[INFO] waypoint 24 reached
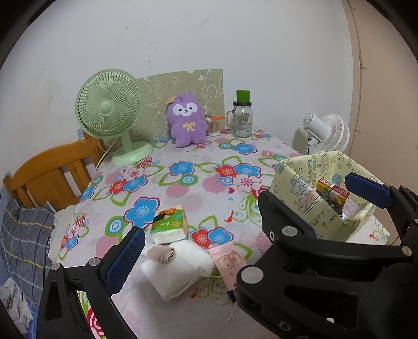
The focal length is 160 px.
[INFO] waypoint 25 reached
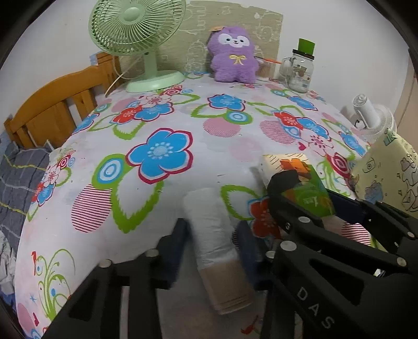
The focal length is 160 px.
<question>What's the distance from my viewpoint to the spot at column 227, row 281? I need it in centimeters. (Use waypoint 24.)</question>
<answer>18.4cm</answer>
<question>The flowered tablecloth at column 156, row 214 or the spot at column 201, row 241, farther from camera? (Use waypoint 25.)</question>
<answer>the flowered tablecloth at column 156, row 214</answer>
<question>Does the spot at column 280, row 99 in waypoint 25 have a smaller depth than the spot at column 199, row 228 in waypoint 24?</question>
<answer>no</answer>
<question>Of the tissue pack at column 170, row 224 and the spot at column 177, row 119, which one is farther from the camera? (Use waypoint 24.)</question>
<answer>the spot at column 177, row 119</answer>
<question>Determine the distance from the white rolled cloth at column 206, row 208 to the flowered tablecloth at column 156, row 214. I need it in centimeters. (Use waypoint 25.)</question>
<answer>4.9cm</answer>
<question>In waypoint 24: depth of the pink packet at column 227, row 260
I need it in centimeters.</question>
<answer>20.9cm</answer>
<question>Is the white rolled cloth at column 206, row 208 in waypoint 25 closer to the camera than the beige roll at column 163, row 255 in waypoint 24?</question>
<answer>yes</answer>
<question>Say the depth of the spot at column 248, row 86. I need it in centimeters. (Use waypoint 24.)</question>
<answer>63.8cm</answer>
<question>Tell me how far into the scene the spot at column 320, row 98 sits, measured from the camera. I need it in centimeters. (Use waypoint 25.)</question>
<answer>40.4cm</answer>
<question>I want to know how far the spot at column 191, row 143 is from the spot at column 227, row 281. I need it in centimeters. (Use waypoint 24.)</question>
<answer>49.2cm</answer>
